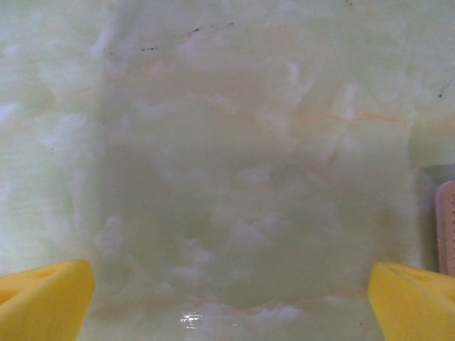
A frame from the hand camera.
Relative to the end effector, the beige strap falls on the right.
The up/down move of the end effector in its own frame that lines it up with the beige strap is 2 cm up.
